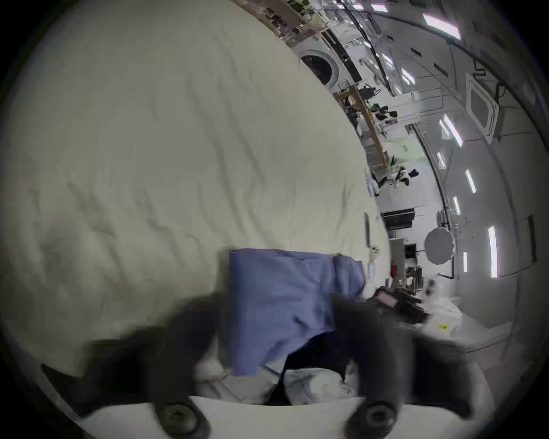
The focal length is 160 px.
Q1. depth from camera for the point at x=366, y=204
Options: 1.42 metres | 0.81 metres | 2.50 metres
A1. 0.81 metres

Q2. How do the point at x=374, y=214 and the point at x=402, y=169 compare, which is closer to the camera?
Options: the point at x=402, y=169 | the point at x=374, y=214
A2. the point at x=374, y=214

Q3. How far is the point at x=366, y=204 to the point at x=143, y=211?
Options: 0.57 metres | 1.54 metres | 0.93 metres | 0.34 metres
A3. 0.93 metres

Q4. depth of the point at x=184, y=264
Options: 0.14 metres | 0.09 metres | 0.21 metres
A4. 0.14 metres

